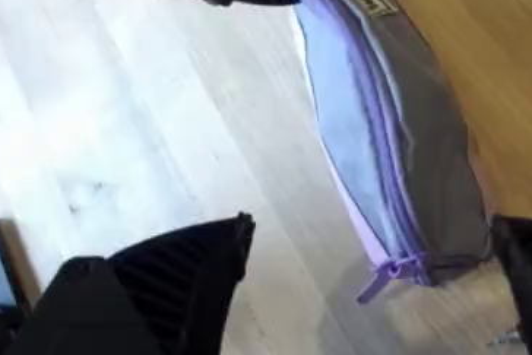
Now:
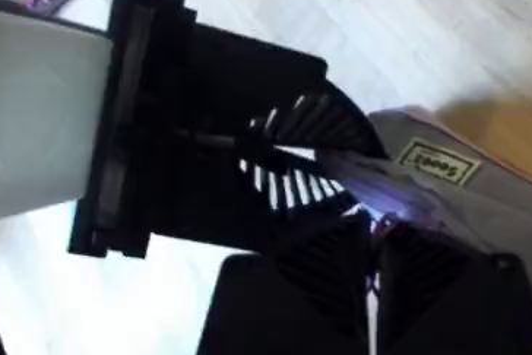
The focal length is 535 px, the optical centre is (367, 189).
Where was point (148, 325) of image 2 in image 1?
[67, 135]
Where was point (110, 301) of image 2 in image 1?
[29, 114]
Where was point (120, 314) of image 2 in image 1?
[38, 126]
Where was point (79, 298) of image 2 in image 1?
out of view
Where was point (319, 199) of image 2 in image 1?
out of view
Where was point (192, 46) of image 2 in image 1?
out of view
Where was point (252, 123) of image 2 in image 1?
out of view
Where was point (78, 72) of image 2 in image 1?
out of view
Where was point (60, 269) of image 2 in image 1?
out of view
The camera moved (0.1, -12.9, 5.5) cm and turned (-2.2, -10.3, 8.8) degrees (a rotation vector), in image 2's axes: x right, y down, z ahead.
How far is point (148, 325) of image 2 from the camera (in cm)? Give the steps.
Same point in image 1: (67, 135)
Lens distortion: small
Corrected for the turn = (67, 135) rotated by (2.2, 10.3, -8.8) degrees = (176, 155)
Disparity in y = 155 − 325 = -170 px
Pixels from centre = 155 − 189 = -34 px
Depth = (focal length × move down − pixels from centre × move ahead) / disparity = (535 × (-12.9) − (-34) × 5.5) / (-170) = (-6901.5 − (-187)) / (-170) = -6714.5 / (-170) = 39.5 cm
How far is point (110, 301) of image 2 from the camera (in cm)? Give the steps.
Same point in image 1: (29, 114)
Lens distortion: small
Corrected for the turn = (29, 114) rotated by (2.2, 10.3, -8.8) degrees = (142, 142)
Disparity in y = 142 − 301 = -159 px
Pixels from centre = 142 − 189 = -47 px
Depth = (focal length × move down − pixels from centre × move ahead) / disparity = (535 × (-12.9) − (-47) × 5.5) / (-159) = (-6901.5 − (-258.5)) / (-159) = -6643 / (-159) = 41.8 cm
